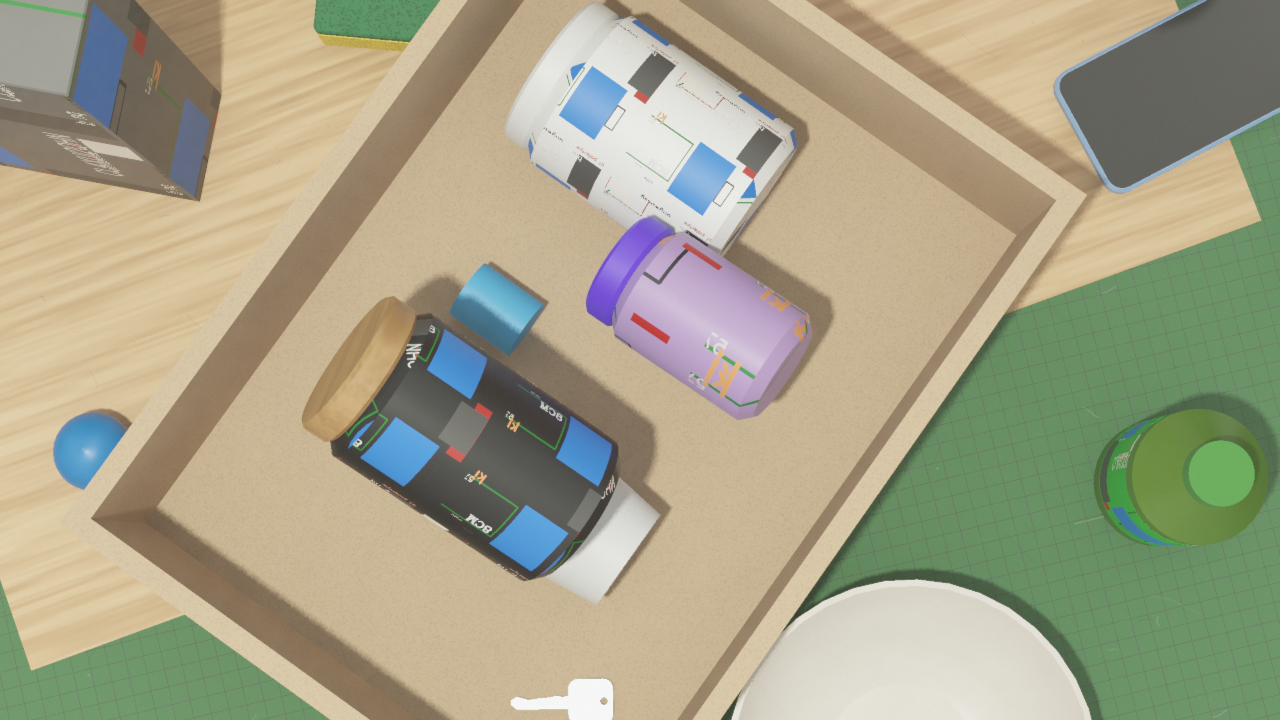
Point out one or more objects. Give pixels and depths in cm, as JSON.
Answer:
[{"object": "ball", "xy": [85, 446], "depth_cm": 115.3}]

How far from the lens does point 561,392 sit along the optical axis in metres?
1.191

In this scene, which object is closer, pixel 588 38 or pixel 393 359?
pixel 393 359

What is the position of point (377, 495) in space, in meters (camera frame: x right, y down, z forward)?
(-0.134, 0.069, 1.187)

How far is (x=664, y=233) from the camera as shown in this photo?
3.615ft

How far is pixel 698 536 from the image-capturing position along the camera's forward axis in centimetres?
118.5

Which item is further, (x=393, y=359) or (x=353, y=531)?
(x=353, y=531)

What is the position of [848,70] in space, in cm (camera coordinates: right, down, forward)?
(10.0, -13.9, 111.2)

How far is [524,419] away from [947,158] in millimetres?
262

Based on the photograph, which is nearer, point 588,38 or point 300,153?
point 588,38

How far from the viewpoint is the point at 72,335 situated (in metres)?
1.198

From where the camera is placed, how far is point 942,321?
1.194 m

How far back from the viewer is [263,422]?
1.190 m

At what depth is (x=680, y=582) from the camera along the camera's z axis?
1.183 m

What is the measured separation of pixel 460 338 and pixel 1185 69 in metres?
0.419

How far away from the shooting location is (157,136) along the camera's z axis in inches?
42.81

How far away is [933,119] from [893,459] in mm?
162

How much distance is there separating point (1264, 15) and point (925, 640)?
14.50 inches
